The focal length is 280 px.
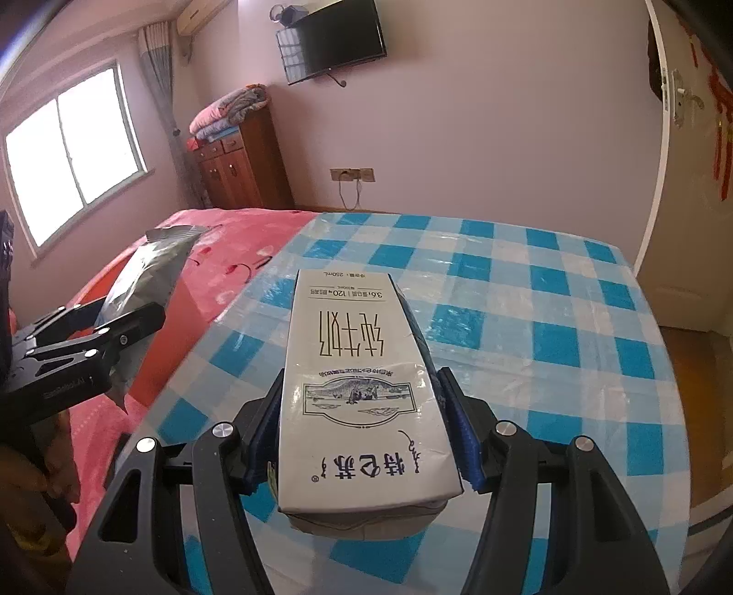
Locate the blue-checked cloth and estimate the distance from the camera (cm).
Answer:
[526, 320], 28.0 cm

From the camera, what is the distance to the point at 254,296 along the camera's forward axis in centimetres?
37.8

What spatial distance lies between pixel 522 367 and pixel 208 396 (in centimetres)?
32.5

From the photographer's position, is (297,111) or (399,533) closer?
(399,533)

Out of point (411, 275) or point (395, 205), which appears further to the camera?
point (395, 205)

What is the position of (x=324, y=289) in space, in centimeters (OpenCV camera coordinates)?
(-2.2, -0.7, 13.8)

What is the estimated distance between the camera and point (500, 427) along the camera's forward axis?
0.073 m

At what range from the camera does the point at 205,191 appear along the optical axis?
228.6 cm

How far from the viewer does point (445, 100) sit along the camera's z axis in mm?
1096

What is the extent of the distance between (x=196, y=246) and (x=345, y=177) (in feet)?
3.900

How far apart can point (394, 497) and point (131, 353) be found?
6.34 inches

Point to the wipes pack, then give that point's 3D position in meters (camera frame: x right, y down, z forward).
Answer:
(146, 269), at (-0.147, -0.022, 0.143)

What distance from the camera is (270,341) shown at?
12.22 inches

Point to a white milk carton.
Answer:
(363, 388)

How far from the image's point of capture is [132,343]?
118 mm

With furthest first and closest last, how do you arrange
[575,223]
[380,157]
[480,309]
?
[380,157], [575,223], [480,309]

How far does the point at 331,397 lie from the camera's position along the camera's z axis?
3.51 inches

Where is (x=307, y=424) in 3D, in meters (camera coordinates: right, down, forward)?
(-0.019, 0.038, 0.081)

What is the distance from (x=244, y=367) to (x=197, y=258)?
0.705 metres

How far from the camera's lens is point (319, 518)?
65 mm
